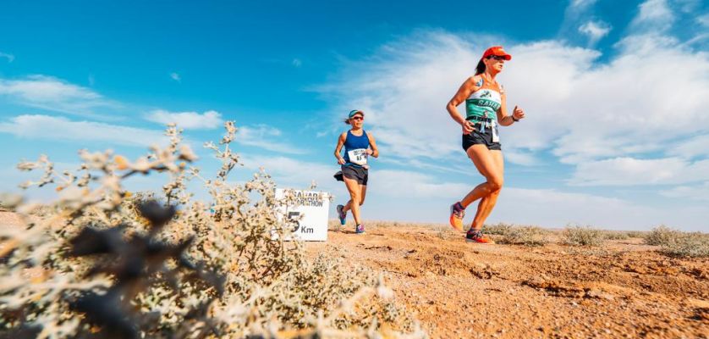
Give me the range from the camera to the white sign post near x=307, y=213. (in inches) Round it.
I'd estimate 189 inches.
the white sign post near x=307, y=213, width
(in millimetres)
Just about 547 millimetres.
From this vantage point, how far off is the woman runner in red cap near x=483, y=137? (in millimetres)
Roughly 3661 millimetres from the viewpoint.
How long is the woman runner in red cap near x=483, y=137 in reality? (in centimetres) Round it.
Looks like 169 centimetres.
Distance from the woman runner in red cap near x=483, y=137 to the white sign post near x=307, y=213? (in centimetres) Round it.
~212 centimetres
